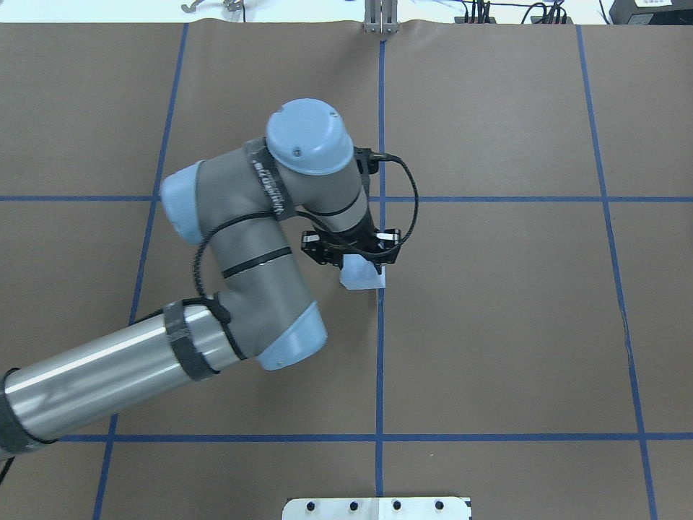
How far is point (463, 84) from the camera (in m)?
0.989
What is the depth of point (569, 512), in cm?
72.6
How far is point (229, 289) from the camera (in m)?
0.508
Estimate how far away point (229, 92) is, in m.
0.978
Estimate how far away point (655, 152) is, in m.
0.939
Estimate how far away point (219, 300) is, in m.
0.497
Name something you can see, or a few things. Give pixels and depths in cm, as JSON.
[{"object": "white pedestal column", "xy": [293, 508], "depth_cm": 71.0}, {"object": "aluminium frame post", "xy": [380, 16], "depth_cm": 99.1}]
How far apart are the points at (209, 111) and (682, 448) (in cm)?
98.8
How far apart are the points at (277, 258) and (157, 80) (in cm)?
68.3
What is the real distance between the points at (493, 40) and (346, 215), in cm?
65.2
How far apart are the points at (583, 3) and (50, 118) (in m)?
1.180
